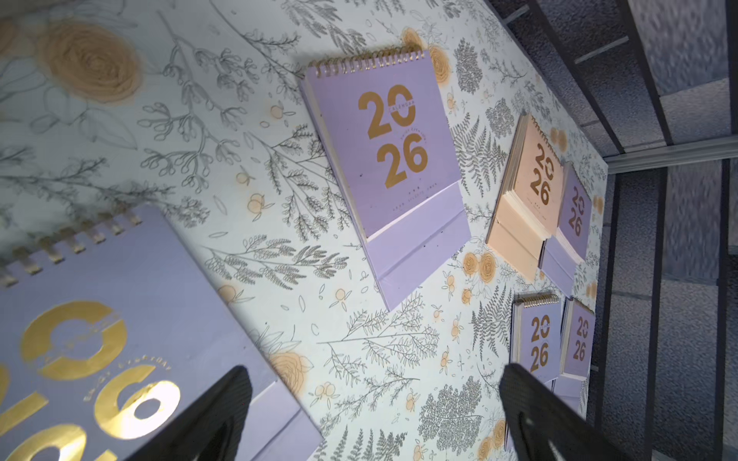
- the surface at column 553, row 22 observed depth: 41.1 cm
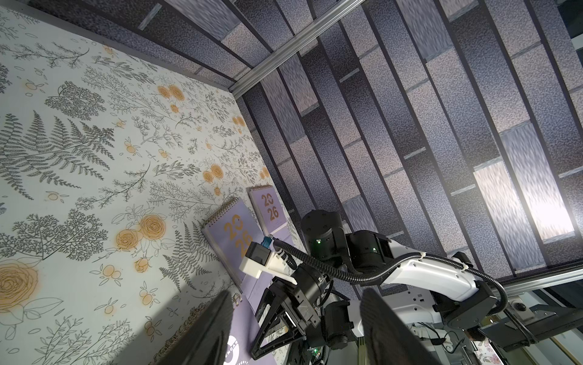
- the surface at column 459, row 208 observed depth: 69.6 cm
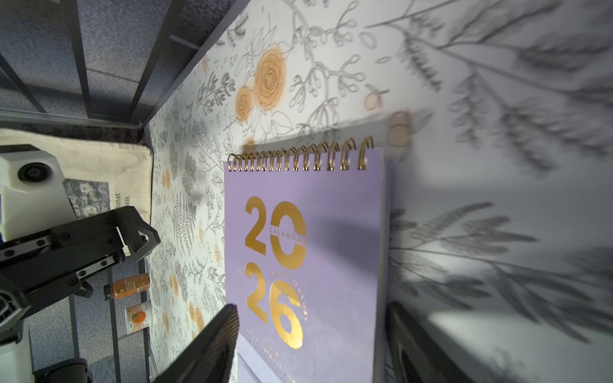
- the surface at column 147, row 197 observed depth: 56.9 cm
